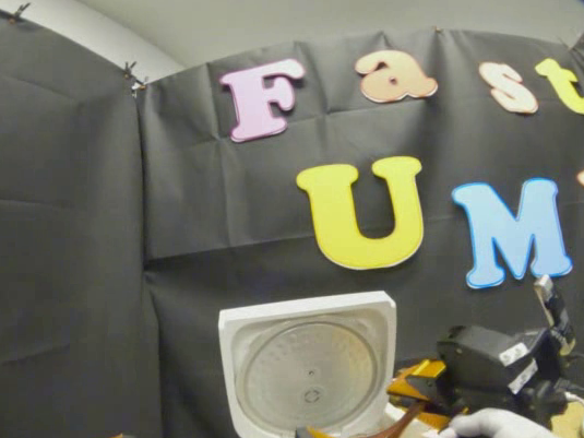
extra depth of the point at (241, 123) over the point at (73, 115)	26.0 centimeters
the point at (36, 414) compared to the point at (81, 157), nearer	the point at (36, 414)
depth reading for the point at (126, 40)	220.8 centimeters
